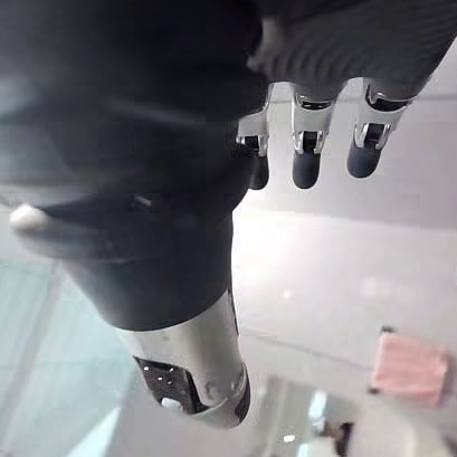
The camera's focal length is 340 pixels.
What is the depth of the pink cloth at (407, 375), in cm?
138.4
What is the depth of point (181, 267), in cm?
7.3
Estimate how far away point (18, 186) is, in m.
0.050
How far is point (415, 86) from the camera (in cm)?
9.2
